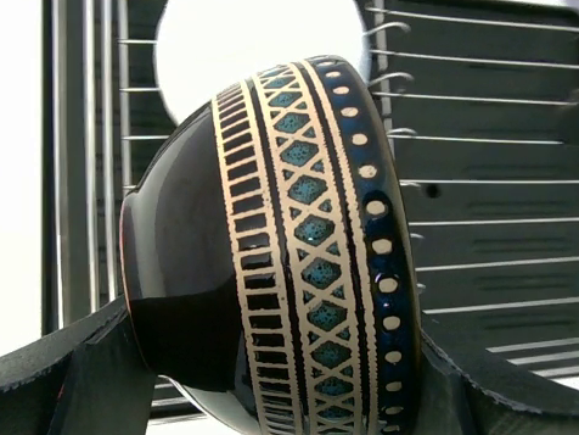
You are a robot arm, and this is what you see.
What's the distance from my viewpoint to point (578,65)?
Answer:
38.6 cm
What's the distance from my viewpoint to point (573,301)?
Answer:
37.3 cm
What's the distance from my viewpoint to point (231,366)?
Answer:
10.0 cm
